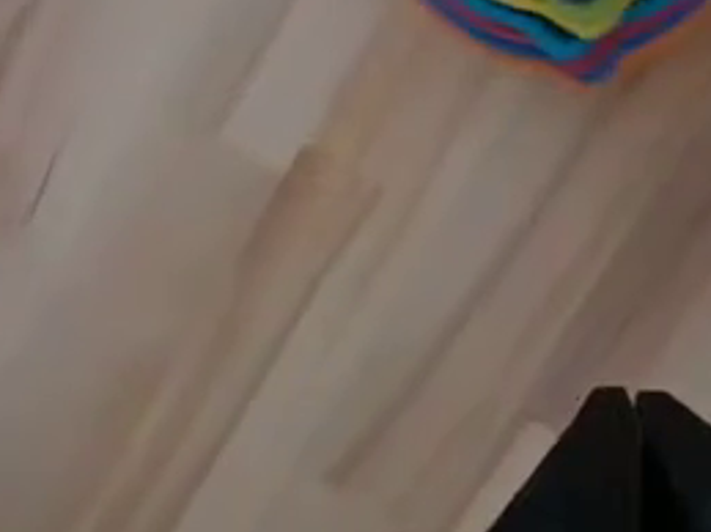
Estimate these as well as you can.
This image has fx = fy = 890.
Need depth of point (x=374, y=39) from the camera. I need it in mm.
Somewhere near 255mm.
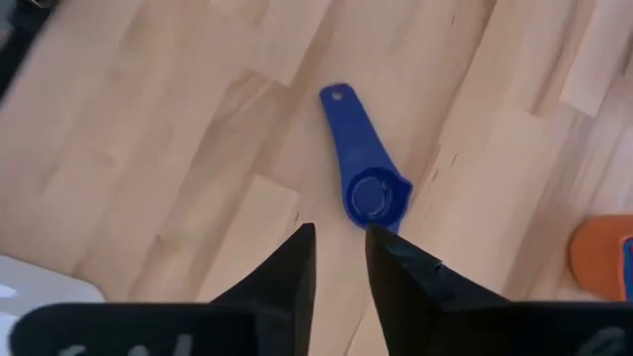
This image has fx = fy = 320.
Need depth of point (x=145, y=173) from the camera. I need it in mm.
Somewhere near 257mm.
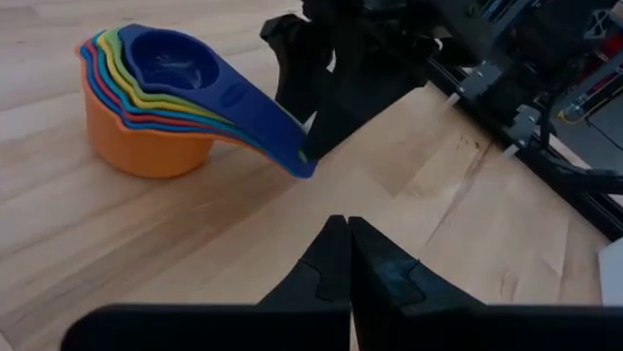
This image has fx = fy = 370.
Need depth of point (x=297, y=195) from the camera. I need it in mm.
Somewhere near 288mm.
